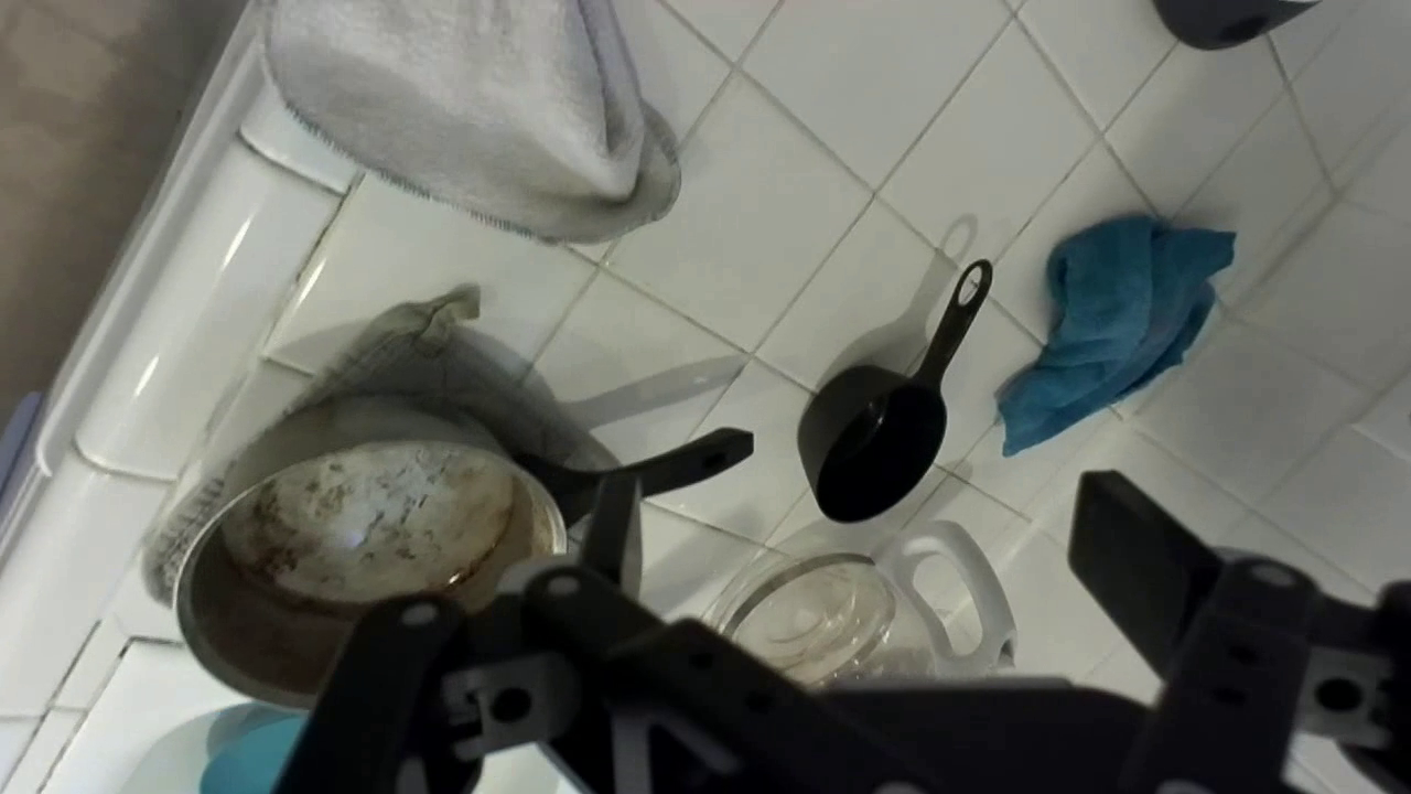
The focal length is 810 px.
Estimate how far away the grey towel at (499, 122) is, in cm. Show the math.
Actual size ≈ 15.2 cm
Endpoints: (304, 122), (666, 122)
Size in pixels = 666 − 304 = 362 px
Depth = focal length × actual size / size in pixels = 810 × 15.2 / 362 = 34.0 cm
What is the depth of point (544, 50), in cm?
31.7
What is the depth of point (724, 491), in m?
0.531
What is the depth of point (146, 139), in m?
1.110
